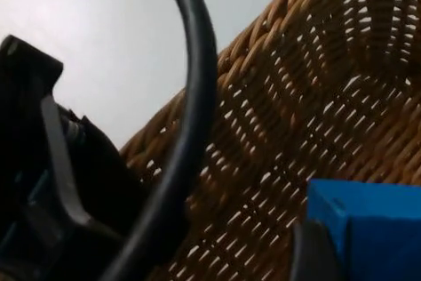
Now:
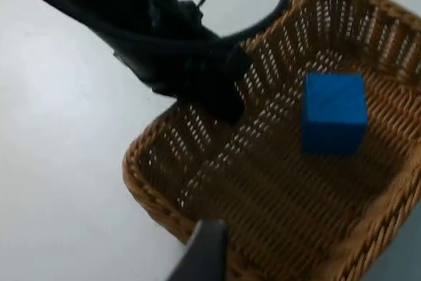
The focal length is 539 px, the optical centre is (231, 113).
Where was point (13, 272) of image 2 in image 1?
out of view
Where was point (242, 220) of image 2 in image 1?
out of view
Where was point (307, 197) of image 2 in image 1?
out of view
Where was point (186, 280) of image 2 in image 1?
on the gripper
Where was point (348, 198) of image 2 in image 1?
out of view
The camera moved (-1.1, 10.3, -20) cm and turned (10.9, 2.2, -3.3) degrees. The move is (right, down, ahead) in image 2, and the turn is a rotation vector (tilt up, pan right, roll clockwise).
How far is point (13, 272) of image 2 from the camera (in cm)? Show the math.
Same point in image 1: out of view, so can't triangulate
Depth ~ 46.4 cm
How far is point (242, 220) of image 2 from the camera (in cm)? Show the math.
Same point in image 1: out of view, so can't triangulate
Depth ~ 47.6 cm
